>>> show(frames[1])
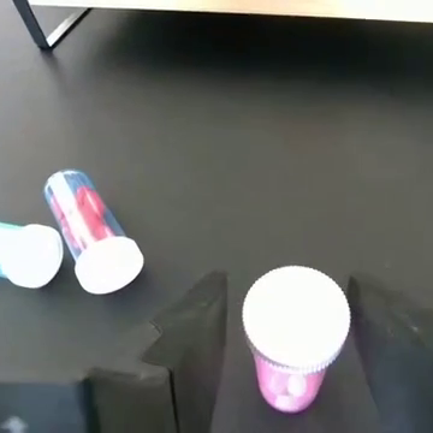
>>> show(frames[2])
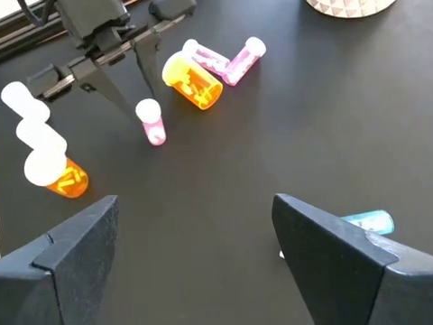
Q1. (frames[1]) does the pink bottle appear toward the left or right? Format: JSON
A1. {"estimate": "right"}

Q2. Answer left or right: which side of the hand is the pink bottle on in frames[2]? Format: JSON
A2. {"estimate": "left"}

